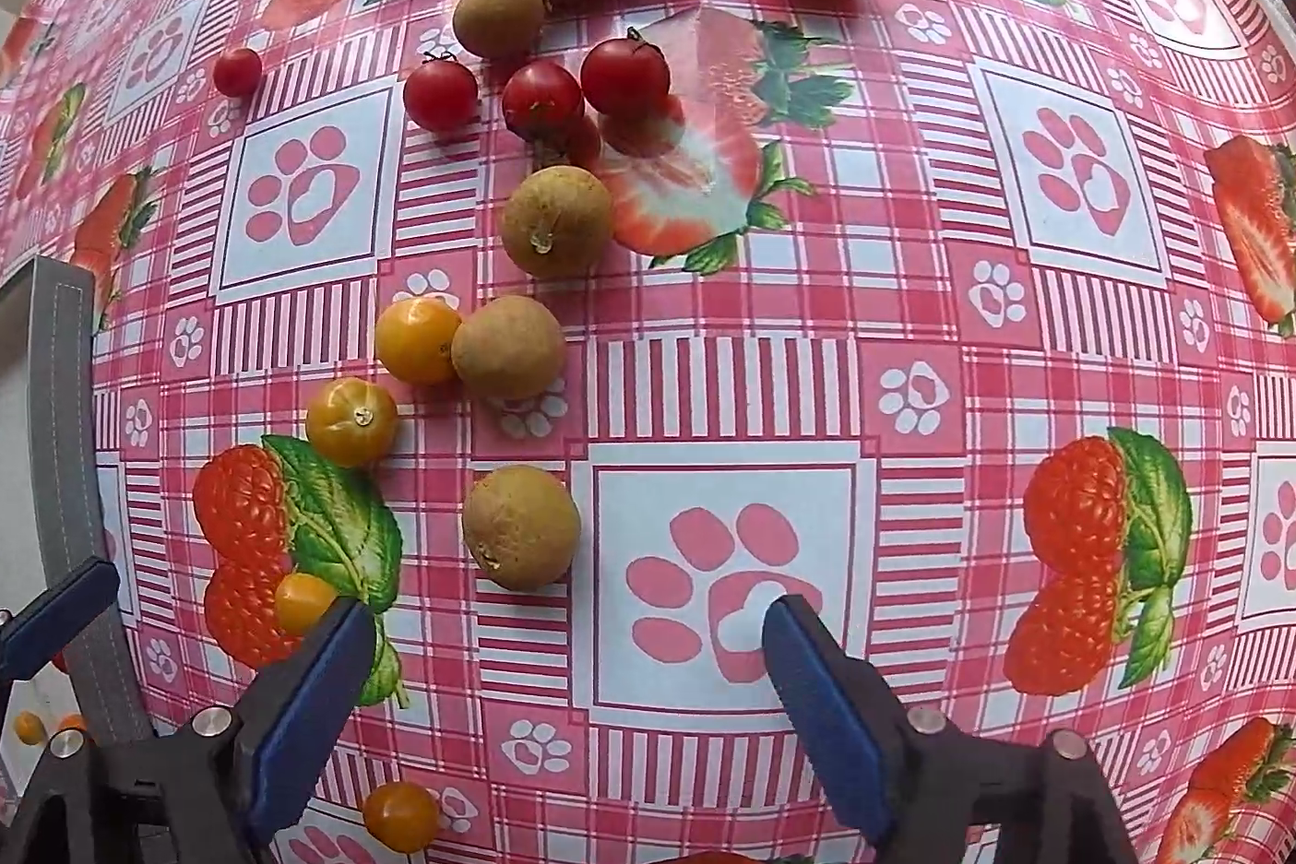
Question: Judging by the image, how wide do you think the brown longan is?
Answer: 2.5 cm

Question: Find the distance between the brown longan and the camera.
Answer: 11.7 cm

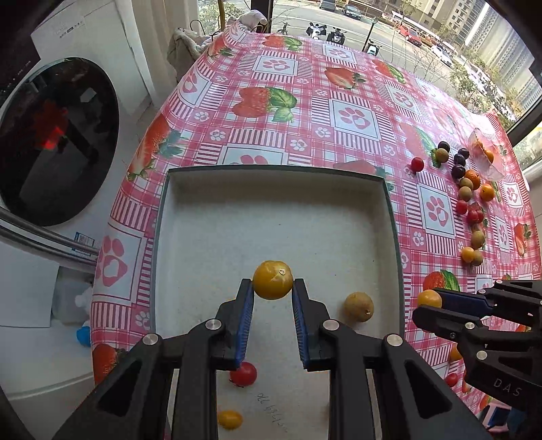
Question: Judging by the image, how wide do you think the yellow tomato is?
Answer: 2.3 cm

Question: Find the distance between the pink strawberry-and-paw tablecloth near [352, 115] and the camera.
Answer: 25.4 cm

